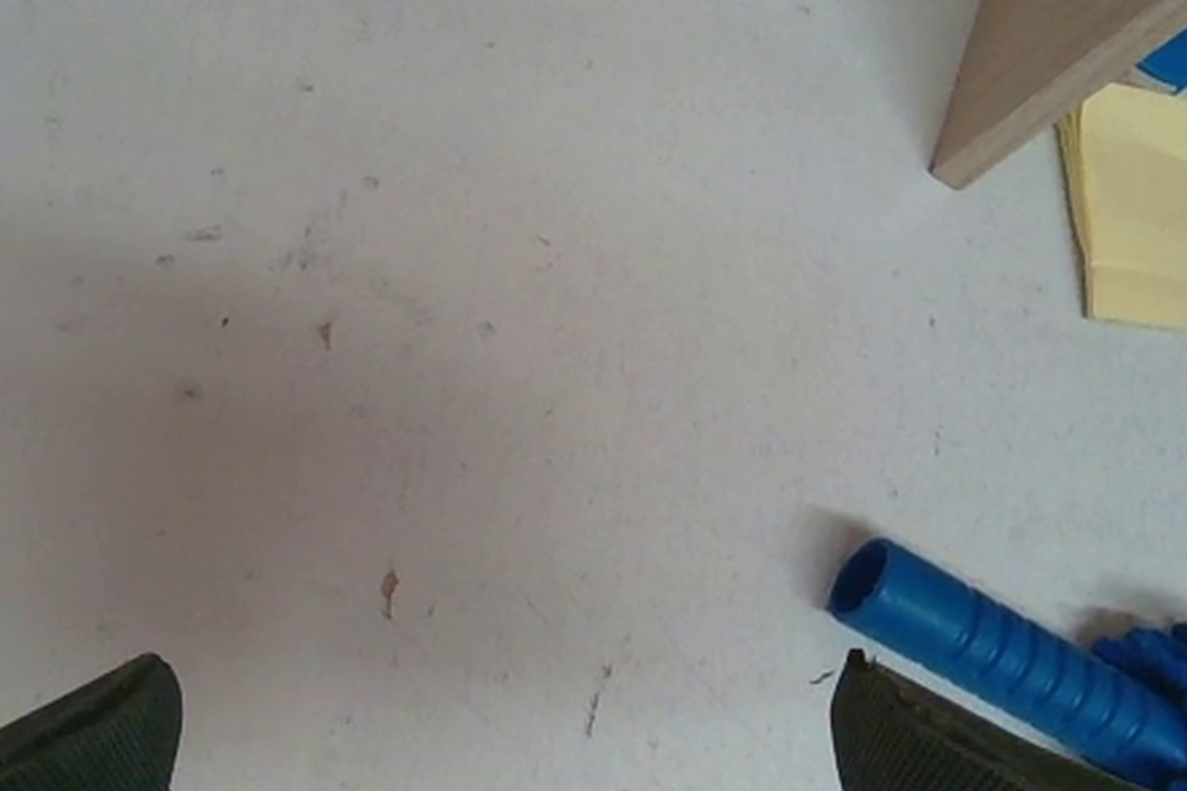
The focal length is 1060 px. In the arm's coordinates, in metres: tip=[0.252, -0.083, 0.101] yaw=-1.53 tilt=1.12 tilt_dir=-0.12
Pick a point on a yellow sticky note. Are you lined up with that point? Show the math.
Yellow sticky note: at (1132, 140)
Where the gripper would land if it went straight down: (377, 718)
Offset right in the picture ≈ 0.234 m
Offset up in the picture ≈ 0.184 m
Picture right, in the arm's axes = (cos(yaw), sin(yaw)) = (cos(-1.53), sin(-1.53)) = (0.041, -0.999)
Picture up, in the arm's axes = (-sin(yaw), cos(yaw)) = (0.999, 0.041)
Move = offset right × picture right + offset up × picture up = 0.234 × (0.041, -0.999) + 0.184 × (0.999, 0.041) = (0.193, -0.226) m
Target = tip + move = (0.252, -0.083) + (0.193, -0.226) = (0.445, -0.309) m
Length of the move = √(0.193² + (-0.226)²) = 0.297 m
Lined up (within 0.02 m)? 0.297 ≥ 0.02, so no
